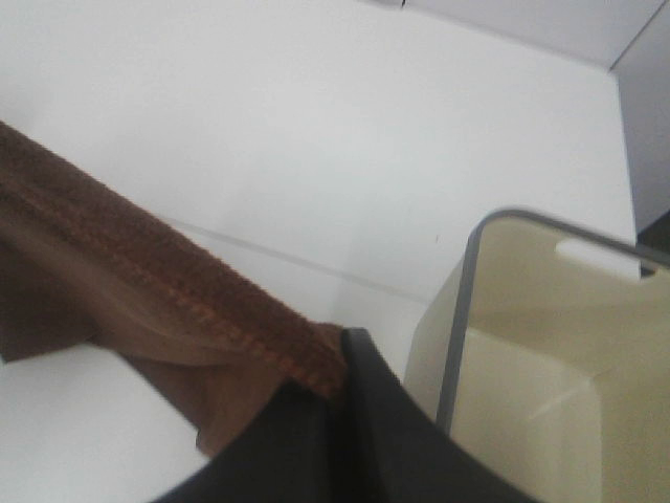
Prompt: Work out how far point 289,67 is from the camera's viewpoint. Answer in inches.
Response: ~30.5 inches

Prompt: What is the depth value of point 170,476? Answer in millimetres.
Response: ~466 millimetres

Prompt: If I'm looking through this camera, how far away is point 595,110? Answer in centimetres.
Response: ~83.9 centimetres

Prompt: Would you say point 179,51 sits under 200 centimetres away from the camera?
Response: Yep

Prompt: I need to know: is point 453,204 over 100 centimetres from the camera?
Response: Nope

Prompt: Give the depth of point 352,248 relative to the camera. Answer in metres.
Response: ~0.627 metres

